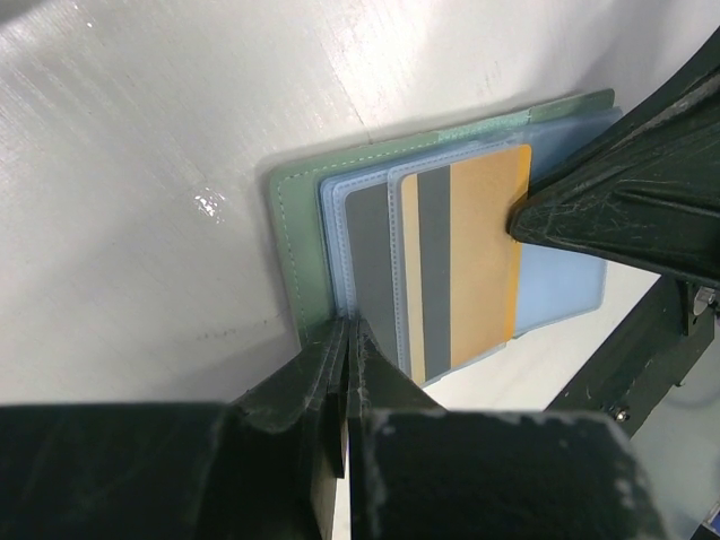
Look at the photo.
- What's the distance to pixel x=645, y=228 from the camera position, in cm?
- About 14.9 centimetres.
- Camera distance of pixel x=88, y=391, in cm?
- Estimated at 11.6 centimetres.
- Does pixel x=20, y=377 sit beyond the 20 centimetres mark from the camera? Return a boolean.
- False
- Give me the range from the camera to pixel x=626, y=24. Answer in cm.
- Its depth is about 18.3 centimetres.
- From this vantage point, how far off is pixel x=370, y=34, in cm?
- 12.6 centimetres from the camera.
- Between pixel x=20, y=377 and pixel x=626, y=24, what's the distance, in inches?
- That's roughly 9.7 inches.
